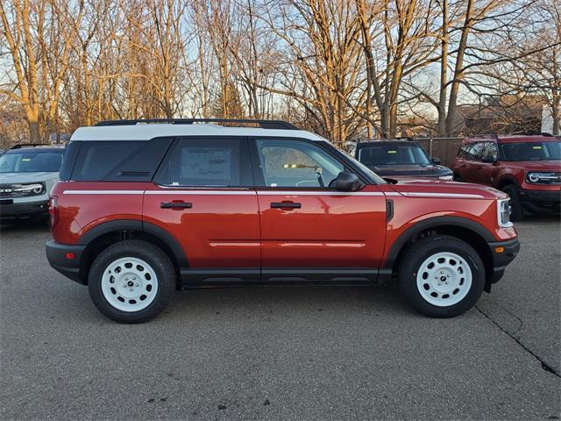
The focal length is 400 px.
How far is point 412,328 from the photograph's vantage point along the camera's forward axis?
12.3 feet

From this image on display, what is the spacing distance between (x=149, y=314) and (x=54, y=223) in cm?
128

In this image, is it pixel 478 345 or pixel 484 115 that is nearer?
pixel 478 345

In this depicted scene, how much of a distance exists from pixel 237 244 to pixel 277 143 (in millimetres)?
1098

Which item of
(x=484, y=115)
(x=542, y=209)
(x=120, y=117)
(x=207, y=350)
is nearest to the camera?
(x=207, y=350)

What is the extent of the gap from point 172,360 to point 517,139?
9.12m

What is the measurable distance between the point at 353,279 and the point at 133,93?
77.5ft

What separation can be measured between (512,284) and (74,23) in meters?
21.5

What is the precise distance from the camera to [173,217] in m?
3.86

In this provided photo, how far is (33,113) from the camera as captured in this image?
2075cm

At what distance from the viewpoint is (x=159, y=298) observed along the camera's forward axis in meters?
3.92

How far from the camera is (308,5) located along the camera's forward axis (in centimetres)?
1433

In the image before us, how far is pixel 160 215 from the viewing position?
12.6 ft

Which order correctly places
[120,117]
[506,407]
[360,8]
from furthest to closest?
[120,117] → [360,8] → [506,407]

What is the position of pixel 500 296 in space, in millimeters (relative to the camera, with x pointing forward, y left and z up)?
(4535, -2465, -969)

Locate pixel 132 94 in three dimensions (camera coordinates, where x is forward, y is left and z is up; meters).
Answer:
(24.08, 8.80, 6.92)

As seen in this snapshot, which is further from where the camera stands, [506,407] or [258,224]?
[258,224]

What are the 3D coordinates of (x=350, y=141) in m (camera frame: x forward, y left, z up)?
(14.73, -2.54, 2.51)

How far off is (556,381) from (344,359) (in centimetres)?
151

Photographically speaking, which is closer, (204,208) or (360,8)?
(204,208)

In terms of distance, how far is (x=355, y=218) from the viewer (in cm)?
387

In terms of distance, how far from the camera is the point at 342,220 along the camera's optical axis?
3869 mm

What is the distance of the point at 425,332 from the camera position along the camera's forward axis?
3666 mm
